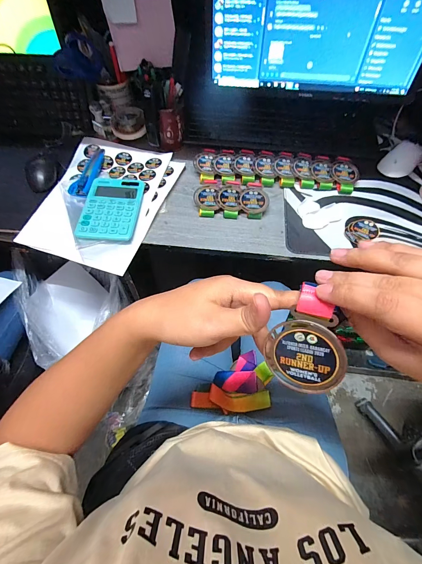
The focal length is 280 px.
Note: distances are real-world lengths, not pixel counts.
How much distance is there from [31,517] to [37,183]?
559 mm

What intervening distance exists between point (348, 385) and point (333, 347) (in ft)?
3.203

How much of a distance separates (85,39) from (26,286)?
0.542 meters

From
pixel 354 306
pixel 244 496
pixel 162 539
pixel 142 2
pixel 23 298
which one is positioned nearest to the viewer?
pixel 354 306

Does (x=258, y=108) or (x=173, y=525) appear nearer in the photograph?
(x=173, y=525)

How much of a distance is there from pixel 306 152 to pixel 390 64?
220 millimetres

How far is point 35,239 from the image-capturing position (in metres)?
0.516

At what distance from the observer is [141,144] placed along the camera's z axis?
0.662m

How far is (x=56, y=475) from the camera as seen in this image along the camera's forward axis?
256 millimetres

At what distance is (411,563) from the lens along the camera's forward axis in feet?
0.727

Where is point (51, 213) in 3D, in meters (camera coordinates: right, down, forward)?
(-0.305, -0.132, 0.540)

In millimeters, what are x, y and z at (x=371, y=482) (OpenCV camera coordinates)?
(510, 636, 892)

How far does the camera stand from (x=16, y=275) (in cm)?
66.3

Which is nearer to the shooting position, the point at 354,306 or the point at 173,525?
the point at 354,306

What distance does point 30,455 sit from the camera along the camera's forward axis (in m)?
0.257

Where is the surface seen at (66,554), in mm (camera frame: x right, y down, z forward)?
(-103, 194, 200)

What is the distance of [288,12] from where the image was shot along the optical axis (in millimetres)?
525

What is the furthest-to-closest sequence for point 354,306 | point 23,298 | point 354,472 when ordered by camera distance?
point 354,472 > point 23,298 > point 354,306

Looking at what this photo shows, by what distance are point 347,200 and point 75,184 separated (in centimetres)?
54.9

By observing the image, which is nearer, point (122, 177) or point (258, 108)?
point (122, 177)

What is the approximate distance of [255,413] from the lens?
1.603ft

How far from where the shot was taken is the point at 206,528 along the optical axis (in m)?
0.228

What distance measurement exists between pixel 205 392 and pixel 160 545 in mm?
289
